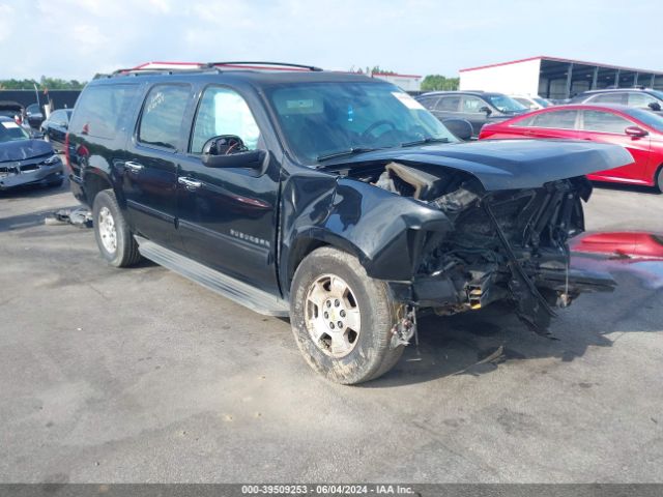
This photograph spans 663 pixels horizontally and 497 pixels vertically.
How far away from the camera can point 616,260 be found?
20.3ft

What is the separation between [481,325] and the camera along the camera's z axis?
456 centimetres

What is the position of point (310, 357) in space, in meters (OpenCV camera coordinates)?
(-0.14, 0.71, 3.84)

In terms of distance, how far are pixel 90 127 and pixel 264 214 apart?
328cm

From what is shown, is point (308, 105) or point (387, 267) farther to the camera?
point (308, 105)

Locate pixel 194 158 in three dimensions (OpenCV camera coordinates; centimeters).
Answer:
(-108, -70, 464)

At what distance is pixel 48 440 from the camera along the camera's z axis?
10.5 ft

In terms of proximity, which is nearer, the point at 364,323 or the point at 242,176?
the point at 364,323

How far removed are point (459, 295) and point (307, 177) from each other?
1201 millimetres

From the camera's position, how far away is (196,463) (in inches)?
117

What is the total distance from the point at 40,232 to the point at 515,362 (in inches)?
268

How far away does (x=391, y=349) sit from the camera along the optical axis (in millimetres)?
3406

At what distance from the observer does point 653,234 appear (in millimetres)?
7344

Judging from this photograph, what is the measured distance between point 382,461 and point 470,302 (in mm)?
1050

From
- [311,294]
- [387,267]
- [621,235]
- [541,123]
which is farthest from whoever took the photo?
[541,123]

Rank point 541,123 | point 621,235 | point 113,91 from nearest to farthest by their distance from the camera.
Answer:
point 113,91, point 621,235, point 541,123

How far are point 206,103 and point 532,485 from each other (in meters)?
3.53

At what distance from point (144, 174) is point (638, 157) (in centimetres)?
822

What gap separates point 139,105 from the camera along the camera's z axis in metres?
5.52

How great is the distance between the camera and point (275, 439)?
3.17 m

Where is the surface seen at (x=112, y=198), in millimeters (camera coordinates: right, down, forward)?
(-2232, -512, 6027)

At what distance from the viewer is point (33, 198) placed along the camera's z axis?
10.9 metres

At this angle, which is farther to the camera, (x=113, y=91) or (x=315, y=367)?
(x=113, y=91)
